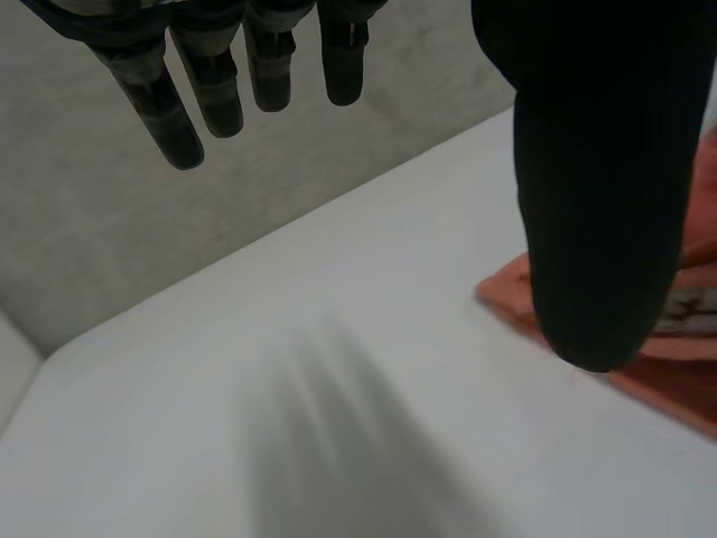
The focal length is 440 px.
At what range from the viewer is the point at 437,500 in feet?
0.683

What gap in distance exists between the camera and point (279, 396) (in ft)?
1.051

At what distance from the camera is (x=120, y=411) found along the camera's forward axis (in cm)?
38.4

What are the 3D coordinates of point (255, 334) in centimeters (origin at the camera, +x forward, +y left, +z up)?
(41.6, 9.8, -5.9)

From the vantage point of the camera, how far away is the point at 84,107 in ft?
1.782

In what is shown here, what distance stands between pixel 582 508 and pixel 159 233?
59.5cm

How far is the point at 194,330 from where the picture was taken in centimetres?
47.6

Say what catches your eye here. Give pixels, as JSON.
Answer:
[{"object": "towel", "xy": [672, 364]}]

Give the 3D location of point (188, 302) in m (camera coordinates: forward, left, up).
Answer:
(0.559, 0.218, -0.037)

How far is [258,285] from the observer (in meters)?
0.519

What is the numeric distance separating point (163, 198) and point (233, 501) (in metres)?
0.469

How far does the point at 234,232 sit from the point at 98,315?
0.224 meters

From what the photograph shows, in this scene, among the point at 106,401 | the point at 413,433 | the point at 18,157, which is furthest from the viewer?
the point at 18,157

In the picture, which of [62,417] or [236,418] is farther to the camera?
[62,417]

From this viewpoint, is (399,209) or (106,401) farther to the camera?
(399,209)

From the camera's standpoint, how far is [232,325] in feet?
1.483

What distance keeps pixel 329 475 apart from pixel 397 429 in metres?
0.045

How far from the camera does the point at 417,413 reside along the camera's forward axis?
25.8 cm
